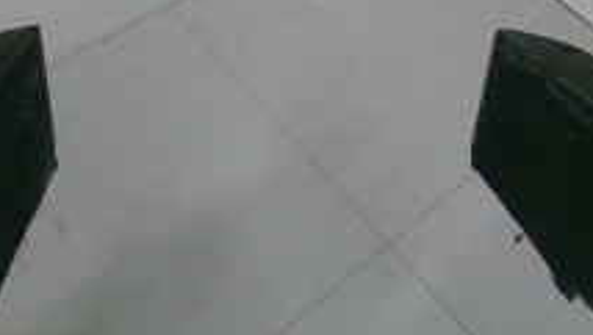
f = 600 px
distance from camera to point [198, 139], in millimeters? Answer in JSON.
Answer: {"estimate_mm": 155}
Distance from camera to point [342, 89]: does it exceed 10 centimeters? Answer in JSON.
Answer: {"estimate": true}
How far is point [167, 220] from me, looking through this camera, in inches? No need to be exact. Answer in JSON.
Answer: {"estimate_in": 6}
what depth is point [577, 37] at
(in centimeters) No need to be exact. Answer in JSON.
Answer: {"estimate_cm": 20}
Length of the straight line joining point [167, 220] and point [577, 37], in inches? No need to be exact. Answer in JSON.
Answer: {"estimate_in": 5}
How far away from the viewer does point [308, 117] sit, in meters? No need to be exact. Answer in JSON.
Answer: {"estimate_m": 0.16}
